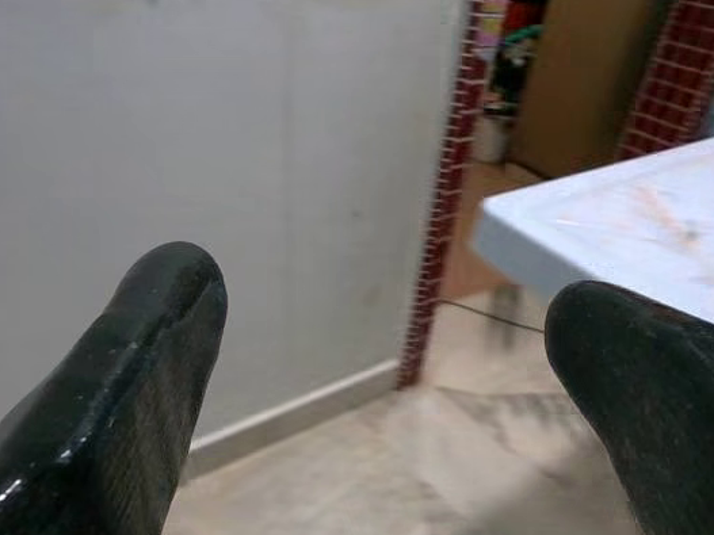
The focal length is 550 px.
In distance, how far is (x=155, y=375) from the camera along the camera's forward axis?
0.225 feet

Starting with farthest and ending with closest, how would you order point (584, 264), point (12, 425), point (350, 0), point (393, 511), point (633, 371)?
point (393, 511) → point (350, 0) → point (584, 264) → point (633, 371) → point (12, 425)

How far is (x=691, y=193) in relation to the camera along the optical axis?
19.92 inches

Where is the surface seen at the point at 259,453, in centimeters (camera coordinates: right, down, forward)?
(-19.4, 36.7, 108.7)

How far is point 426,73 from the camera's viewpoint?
90.8 cm

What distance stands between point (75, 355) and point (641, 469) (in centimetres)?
7.8

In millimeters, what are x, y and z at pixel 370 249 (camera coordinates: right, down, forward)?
(23, -33, 1022)

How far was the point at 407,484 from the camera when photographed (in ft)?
3.50

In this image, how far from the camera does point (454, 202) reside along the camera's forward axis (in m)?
1.05

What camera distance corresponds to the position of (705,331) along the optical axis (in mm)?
74

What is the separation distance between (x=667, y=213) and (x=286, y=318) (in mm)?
661

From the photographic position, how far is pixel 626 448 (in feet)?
0.27

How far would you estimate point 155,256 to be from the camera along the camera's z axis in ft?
0.31

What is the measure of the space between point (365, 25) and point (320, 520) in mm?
836

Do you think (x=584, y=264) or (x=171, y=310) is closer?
(x=171, y=310)

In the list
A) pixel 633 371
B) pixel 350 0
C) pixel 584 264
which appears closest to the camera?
pixel 633 371

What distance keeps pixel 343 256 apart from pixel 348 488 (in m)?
0.44

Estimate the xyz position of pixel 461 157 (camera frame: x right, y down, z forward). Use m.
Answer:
(0.189, -0.201, 1.006)

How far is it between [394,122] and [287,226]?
0.25m

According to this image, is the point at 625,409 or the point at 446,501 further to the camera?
the point at 446,501

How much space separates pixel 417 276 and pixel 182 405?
105.4cm

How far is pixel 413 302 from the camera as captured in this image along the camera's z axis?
1159 mm

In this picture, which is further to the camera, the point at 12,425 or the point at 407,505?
the point at 407,505
